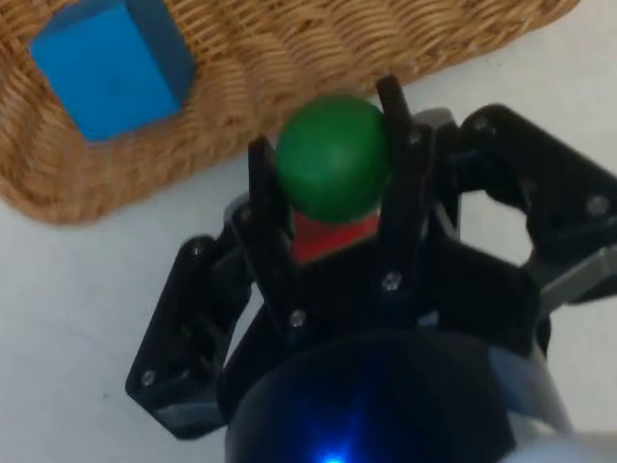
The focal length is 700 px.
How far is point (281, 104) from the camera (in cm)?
31.5
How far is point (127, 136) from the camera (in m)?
0.369
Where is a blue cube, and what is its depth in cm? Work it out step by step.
Pixel: (113, 57)
Endpoints: (83, 0), (147, 123)
Size in pixels = √((147 − 83)² + (123 − 0)²) = 139 px
True size ≈ 6.4 cm
Depth = focal length × true size / size in pixels = 700 × 6.4 / 139 = 32.2 cm
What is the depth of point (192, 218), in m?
0.421
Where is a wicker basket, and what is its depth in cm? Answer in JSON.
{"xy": [285, 25], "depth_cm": 33.9}
